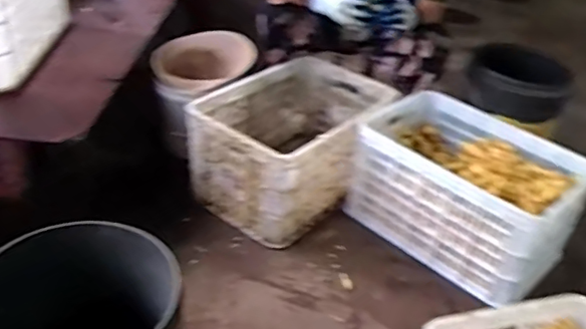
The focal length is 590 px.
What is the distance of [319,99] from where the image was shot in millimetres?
1924

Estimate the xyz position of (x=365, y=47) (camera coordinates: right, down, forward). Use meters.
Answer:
(0.238, -0.383, 1.947)

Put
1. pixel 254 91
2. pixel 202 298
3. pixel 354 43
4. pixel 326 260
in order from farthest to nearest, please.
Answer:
pixel 354 43 → pixel 254 91 → pixel 326 260 → pixel 202 298

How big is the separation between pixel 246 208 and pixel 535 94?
884 millimetres

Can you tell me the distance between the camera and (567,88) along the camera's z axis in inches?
67.88

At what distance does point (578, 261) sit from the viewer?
63.53 inches

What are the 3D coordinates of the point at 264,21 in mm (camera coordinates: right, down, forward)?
(-82, -411, 1709)

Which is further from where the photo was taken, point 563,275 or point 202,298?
point 563,275

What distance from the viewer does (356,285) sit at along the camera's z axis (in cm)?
144.6

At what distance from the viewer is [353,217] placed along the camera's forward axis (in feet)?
5.544

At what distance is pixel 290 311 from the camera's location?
137.3 centimetres

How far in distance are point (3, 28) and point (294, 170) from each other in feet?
2.648

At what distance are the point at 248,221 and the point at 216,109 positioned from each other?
329 mm

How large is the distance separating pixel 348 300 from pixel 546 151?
662 mm

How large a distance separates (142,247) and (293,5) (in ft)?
3.048

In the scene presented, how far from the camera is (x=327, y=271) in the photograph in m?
1.492

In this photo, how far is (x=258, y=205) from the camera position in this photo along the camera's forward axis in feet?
5.029

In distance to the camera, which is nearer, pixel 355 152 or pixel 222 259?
pixel 222 259

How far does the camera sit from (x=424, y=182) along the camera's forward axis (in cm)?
146.4

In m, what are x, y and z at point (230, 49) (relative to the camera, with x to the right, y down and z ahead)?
(-0.193, -0.353, 1.828)

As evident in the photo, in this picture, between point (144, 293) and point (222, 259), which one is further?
point (222, 259)

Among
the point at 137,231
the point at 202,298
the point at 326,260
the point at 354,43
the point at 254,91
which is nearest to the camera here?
the point at 137,231

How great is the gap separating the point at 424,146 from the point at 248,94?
537 millimetres
